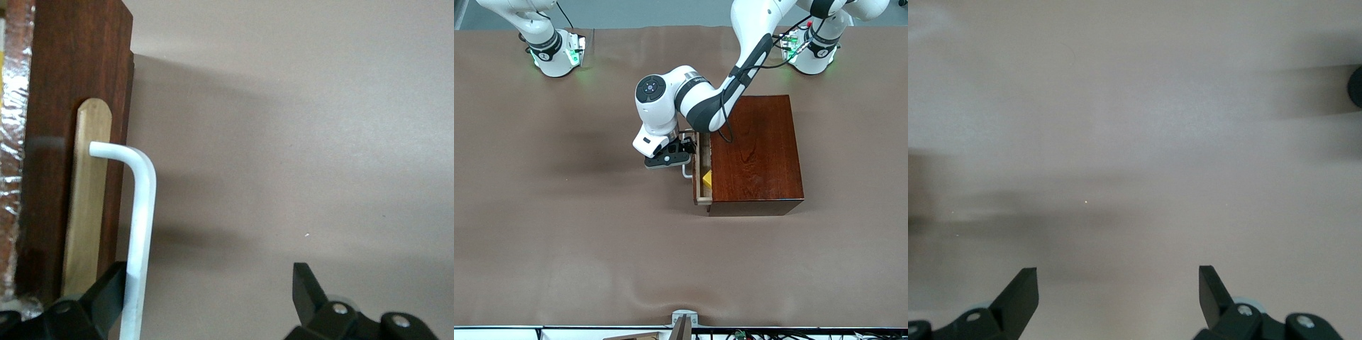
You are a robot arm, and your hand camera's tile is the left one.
viewer distance to the handle seen at 142,234 = 137 millimetres
the spot at pixel 77,224 range from camera = 142 millimetres
the spot at pixel 235,207 camera depth = 280 millimetres
camera proximity the spot at pixel 415,296 vs the spot at pixel 112,46 = the spot at pixel 112,46
closer to viewer the spot at pixel 9,194 vs the spot at pixel 196,219 = the spot at pixel 9,194
the spot at pixel 328,311 camera depth = 103 millimetres
